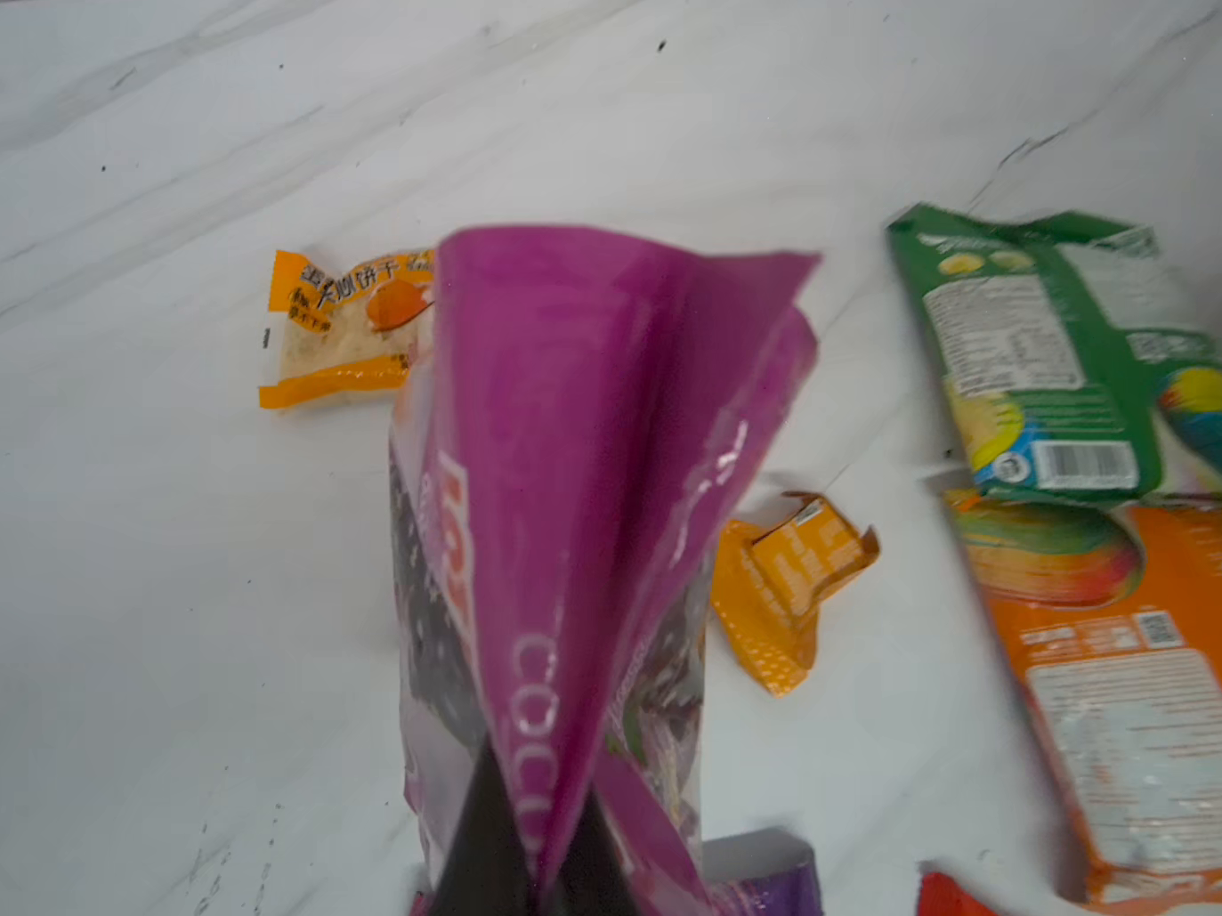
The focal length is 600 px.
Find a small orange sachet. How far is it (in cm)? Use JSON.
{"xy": [781, 568], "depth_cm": 25.7}
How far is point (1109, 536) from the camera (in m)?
0.244
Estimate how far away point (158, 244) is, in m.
0.341
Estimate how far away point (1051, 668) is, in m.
0.232
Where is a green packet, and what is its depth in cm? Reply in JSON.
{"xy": [1102, 409], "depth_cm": 25.1}
